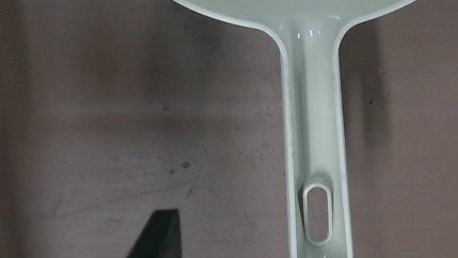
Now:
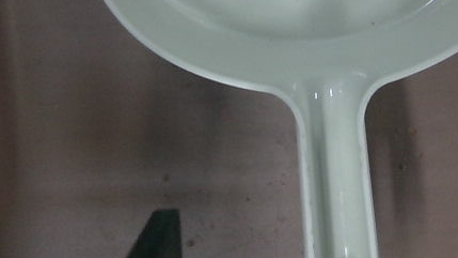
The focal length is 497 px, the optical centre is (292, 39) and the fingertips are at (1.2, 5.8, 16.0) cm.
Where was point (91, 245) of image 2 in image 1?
[98, 166]
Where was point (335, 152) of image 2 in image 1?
[313, 81]
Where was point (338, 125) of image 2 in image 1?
[316, 59]
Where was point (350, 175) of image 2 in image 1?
[325, 99]
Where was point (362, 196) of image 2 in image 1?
[334, 117]
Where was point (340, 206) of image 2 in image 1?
[315, 125]
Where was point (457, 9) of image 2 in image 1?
out of view
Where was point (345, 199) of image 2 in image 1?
[320, 119]
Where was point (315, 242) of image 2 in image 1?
[294, 152]
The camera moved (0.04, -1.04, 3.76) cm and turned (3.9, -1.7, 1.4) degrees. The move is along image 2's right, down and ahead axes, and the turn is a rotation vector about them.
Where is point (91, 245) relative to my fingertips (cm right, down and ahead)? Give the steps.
In image 1: (98, 166)
Lens distortion: small
Without the rotation = (98, 166) rotated by (-3.9, 1.7, -1.4) degrees = (115, 206)
Shift in y = 206 − 245 = -39 px
Pixels from centre = 206 − 39 = 167 px
Depth = (focal length × move down − pixels from centre × move ahead) ÷ shift = (497 × (-1.04) − 167 × 3.76) ÷ (-39) = (-516.88 − 627.92) ÷ (-39) = -1144.8 ÷ (-39) = 29.4 cm
Right of the camera = (x − centre x) × depth ÷ focal length = (91 − 292) × 29.4 ÷ 497 = -11.9 cm
Down from the camera = (y − centre y) × depth ÷ focal length = (245 − 39) × 29.4 ÷ 497 = 12.2 cm
Offset = (right, down, depth) − fingertips = (-11.9, 12.2, 29.4) − (1.2, 5.8, 16.0) = (-13.1, 6.4, 13.4) cm
Would the fingertips close on that exact spot? no
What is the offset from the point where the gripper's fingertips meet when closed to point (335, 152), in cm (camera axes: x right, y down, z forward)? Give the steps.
In image 1: (313, 81)
Lens distortion: small
Without the rotation = (313, 81) rotated by (-3.9, 1.7, -1.4) degrees = (329, 115)
Shift in y = 115 − 152 = -37 px
Pixels from centre = 115 − 39 = 76 px
Depth = (focal length × move down − pixels from centre × move ahead) ÷ shift = (497 × (-1.04) − 76 × 3.76) ÷ (-37) = (-516.88 − 285.76) ÷ (-37) = -802.64 ÷ (-37) = 21.7 cm
Right of the camera = (x − centre x) × depth ÷ focal length = (335 − 292) × 21.7 ÷ 497 = 1.9 cm
Down from the camera = (y − centre y) × depth ÷ focal length = (152 − 39) × 21.7 ÷ 497 = 4.9 cm
Offset = (right, down, depth) − fingertips = (1.9, 4.9, 21.7) − (1.2, 5.8, 16.0) = (0.7, -0.9, 5.7) cm
Would the fingertips close on that exact spot? no
